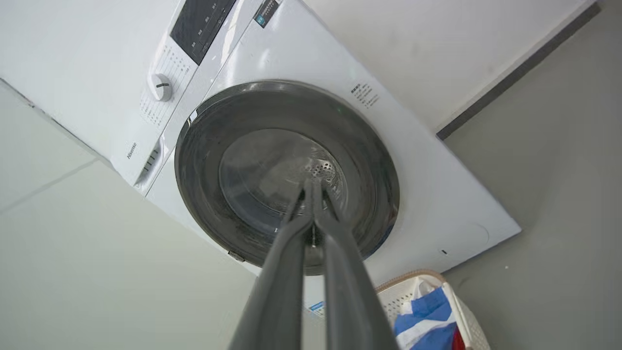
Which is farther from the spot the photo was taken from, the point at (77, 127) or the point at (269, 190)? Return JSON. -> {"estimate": "point at (77, 127)"}
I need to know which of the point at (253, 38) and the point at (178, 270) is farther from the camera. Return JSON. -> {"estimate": "point at (178, 270)"}
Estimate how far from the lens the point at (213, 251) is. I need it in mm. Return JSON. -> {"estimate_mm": 1425}
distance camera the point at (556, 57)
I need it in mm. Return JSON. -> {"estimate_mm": 794}
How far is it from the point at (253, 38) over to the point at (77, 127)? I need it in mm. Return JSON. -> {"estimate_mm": 1496}
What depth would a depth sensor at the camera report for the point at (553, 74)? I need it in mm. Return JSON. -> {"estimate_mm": 759}
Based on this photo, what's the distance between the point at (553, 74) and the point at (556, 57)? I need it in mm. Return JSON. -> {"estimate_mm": 101}
